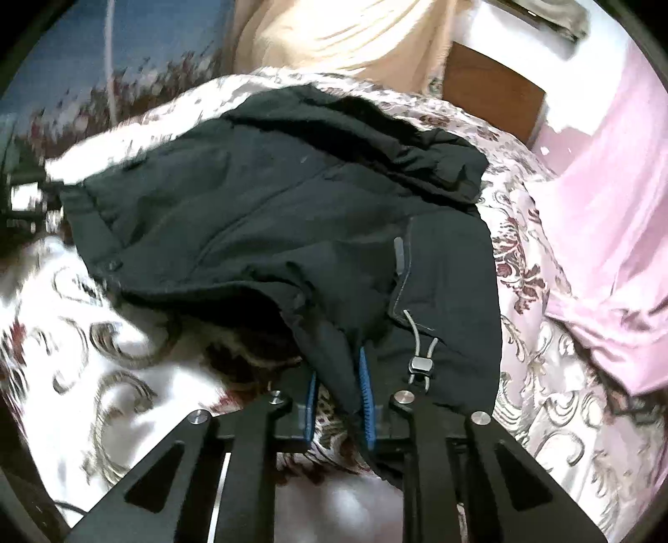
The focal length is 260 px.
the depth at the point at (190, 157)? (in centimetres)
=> 24
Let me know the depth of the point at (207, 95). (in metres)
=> 0.50
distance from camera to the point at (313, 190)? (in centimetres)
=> 25
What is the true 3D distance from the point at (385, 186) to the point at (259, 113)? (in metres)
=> 0.27
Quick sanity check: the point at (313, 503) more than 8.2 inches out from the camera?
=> Nope.
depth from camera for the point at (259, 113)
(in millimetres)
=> 374
